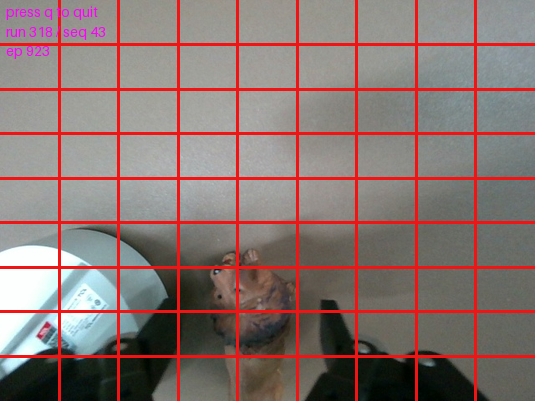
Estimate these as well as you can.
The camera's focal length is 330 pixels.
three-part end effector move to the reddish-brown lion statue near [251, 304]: right: 0 centimeters, up: 3 centimeters and back: 4 centimeters
